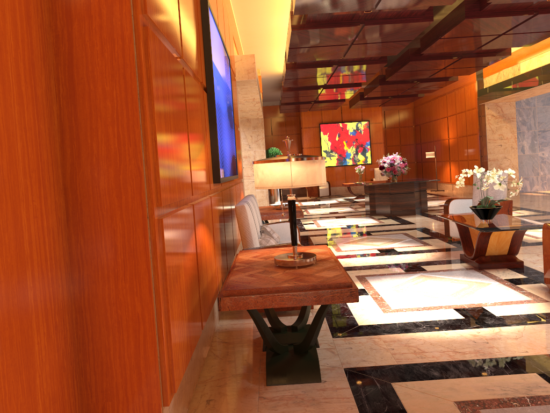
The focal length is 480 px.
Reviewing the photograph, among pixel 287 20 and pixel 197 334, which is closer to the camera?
pixel 197 334

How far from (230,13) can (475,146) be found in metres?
10.3

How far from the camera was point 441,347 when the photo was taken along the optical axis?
120 inches

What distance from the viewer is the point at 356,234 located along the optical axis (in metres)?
8.11

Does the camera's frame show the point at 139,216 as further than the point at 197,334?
No

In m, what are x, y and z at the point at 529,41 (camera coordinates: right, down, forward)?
(4.77, -2.74, 8.93)

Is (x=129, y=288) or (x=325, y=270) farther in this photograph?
(x=325, y=270)

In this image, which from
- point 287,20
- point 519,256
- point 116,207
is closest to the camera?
point 116,207

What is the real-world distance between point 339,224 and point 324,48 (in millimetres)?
3454

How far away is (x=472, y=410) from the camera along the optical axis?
2.28 metres

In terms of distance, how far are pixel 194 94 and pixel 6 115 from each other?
1631mm

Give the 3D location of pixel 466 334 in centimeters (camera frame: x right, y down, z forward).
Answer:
(131, 100, 325)

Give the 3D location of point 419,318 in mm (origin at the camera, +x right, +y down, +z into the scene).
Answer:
(1108, 1002, 3656)

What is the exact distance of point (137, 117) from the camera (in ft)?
6.27

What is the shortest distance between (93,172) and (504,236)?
4440 mm

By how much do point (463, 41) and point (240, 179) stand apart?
496cm

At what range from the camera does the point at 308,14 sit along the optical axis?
22.4 ft

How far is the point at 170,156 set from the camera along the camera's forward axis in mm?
2237

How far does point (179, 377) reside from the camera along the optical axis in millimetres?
2120

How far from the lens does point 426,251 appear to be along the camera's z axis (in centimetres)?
622

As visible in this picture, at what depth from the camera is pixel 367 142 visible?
1886 centimetres

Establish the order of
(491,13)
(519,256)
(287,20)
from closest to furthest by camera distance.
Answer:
(519,256) < (491,13) < (287,20)

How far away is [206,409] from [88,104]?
5.34 feet
